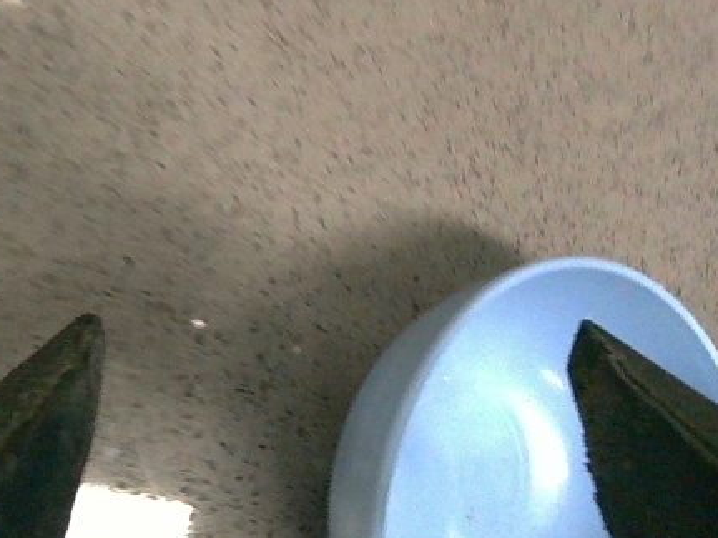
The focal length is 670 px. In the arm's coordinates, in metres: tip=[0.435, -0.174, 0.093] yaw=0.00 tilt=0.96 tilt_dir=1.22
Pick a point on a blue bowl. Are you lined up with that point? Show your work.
Blue bowl: pixel (486, 462)
Spot straight below the gripper: (147, 392)
Error right in the picture ~ 0.118 m
Error up in the picture ~ -0.016 m
Picture right, in the arm's axes = (cos(yaw), sin(yaw)) = (cos(0.00), sin(0.00)) = (1.000, 0.000)
Picture up, in the arm's axes = (-sin(yaw), cos(yaw)) = (0.000, 1.000)
Move = error right * picture right + error up * picture up = 0.118 * (1.000, 0.000) + (-0.016) * (0.000, 1.000) = (0.118, -0.016) m
Goal = tip + move = (0.435, -0.174) + (0.118, -0.016) = (0.553, -0.190) m
Distance to move = sqrt(0.118**2 + (-0.016)**2) = 0.119 m
Lined up (within 0.02 m)? 0.119 >= 0.02, so no
